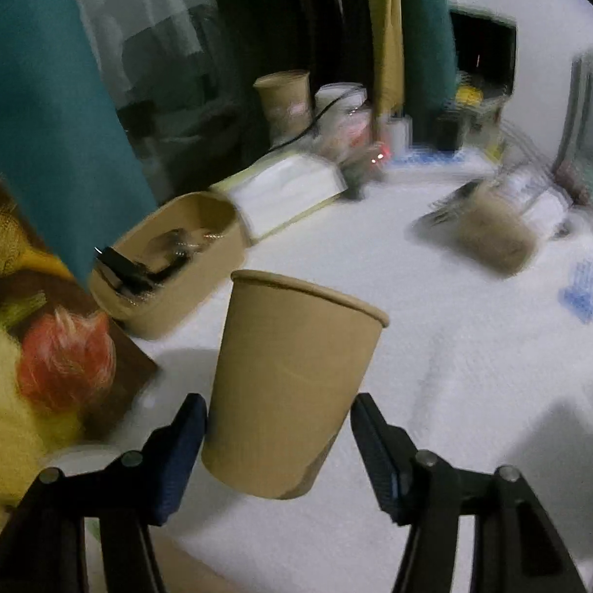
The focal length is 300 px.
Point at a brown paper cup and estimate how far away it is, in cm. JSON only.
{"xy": [297, 346], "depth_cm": 9.7}
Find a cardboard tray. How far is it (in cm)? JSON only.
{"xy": [202, 209], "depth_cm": 32.2}
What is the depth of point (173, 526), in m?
0.181
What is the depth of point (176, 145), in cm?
71.0
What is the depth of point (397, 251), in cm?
29.2
